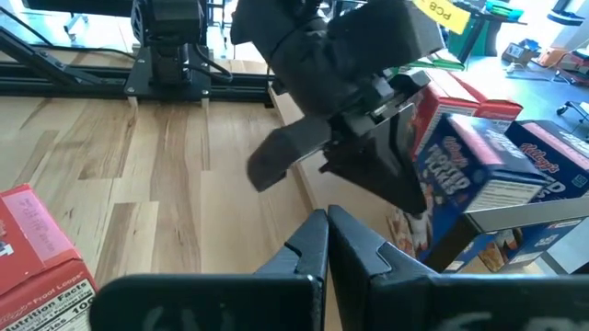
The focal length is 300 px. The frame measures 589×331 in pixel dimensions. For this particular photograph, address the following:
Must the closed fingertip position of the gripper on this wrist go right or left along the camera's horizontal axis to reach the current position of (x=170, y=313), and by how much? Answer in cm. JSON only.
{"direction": "left", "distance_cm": 2.6}

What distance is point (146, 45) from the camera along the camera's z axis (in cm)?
42.5

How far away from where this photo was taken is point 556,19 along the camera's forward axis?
12.146ft

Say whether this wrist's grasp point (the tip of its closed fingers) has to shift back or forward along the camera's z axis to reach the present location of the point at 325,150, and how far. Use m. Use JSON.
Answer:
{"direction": "forward", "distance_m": 0.103}

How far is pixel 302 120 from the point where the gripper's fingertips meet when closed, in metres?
0.07

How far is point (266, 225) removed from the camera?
327mm

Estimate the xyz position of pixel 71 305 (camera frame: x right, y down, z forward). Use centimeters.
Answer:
(-11.9, 7.3, 15.4)

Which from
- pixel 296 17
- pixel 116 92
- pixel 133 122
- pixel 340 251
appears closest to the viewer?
pixel 340 251

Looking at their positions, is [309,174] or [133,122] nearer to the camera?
[309,174]

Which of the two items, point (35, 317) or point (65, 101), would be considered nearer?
point (35, 317)

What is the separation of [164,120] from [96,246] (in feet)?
0.72

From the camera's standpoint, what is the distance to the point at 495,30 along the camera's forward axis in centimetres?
362.9

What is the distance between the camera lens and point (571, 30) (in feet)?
12.40

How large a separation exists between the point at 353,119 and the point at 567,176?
0.16m

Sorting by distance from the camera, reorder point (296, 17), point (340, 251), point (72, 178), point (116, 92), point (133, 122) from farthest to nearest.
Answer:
point (116, 92)
point (133, 122)
point (72, 178)
point (296, 17)
point (340, 251)

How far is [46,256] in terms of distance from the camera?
14.1cm

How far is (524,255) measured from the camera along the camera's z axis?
0.26 meters

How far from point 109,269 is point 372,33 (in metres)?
0.28

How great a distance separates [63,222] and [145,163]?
0.351 ft

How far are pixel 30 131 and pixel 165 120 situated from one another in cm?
15.8

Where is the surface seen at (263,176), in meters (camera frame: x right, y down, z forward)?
(-0.021, 0.007, 0.174)

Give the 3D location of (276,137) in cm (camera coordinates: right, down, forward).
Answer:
(-1.2, -1.5, 15.7)

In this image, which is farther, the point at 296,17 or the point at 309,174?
the point at 309,174

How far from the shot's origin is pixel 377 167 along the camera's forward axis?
20.9 centimetres

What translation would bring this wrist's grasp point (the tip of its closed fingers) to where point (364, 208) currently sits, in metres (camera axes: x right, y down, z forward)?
(0.056, 0.026, 0.200)

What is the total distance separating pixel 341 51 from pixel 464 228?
0.13 metres

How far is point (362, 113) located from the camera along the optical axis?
0.20m
